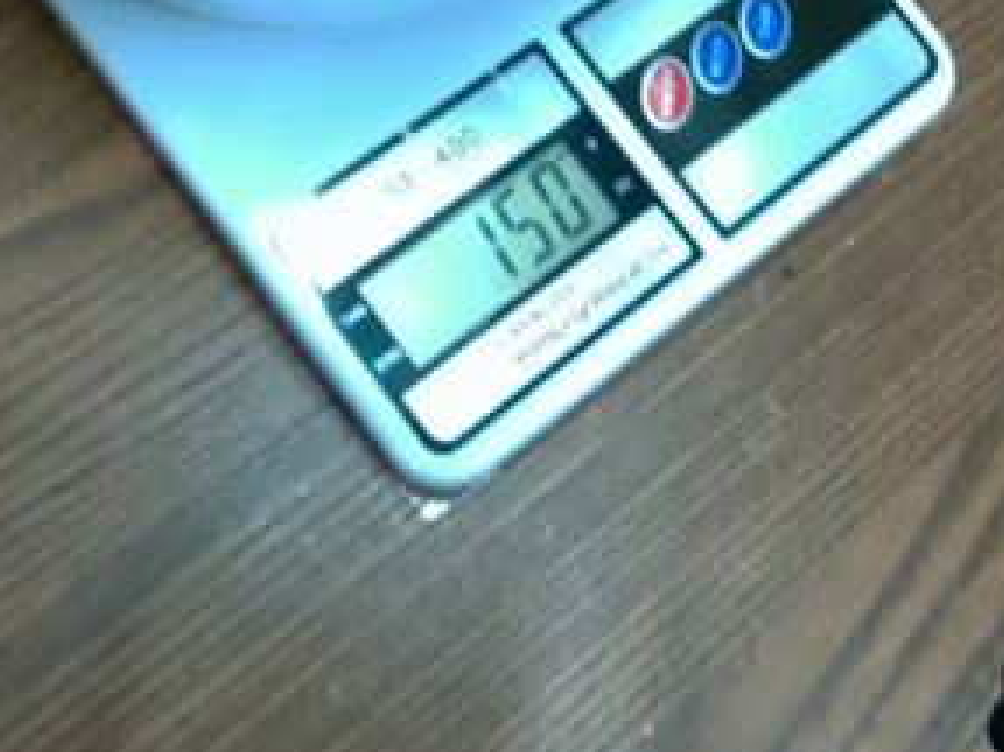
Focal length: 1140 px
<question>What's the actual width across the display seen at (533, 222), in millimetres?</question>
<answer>20 mm, roughly.</answer>
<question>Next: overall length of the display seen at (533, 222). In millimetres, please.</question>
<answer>51 mm end to end.</answer>
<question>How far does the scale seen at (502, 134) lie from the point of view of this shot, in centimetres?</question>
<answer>22.8 cm, roughly.</answer>
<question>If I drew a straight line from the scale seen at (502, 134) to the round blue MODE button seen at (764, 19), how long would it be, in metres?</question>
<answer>Roughly 0.064 m.</answer>
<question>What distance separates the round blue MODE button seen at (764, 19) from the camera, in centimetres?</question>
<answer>I'd estimate 24.4 cm.</answer>
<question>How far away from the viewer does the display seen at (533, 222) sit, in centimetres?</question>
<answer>Roughly 22.5 cm.</answer>
